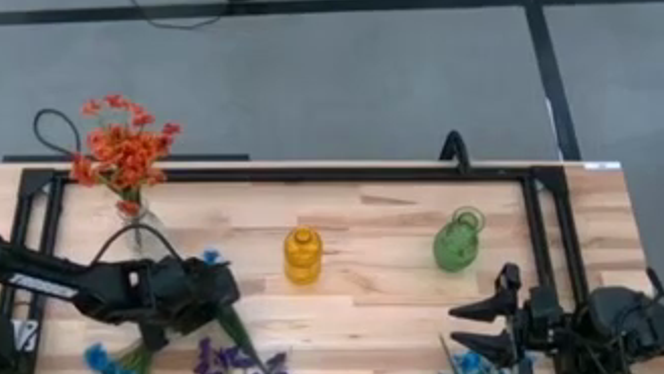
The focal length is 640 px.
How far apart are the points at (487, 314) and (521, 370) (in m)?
0.112
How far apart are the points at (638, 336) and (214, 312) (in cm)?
59.5
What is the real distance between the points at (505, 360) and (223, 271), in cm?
42.3
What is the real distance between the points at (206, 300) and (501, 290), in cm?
43.4
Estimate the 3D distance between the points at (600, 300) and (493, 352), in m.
0.151
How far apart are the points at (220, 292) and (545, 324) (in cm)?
45.7
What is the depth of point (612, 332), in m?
0.784
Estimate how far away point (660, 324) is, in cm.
85.1
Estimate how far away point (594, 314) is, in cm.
79.2
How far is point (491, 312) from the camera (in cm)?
89.1
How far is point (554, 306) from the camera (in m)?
0.795
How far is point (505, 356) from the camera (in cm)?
82.8
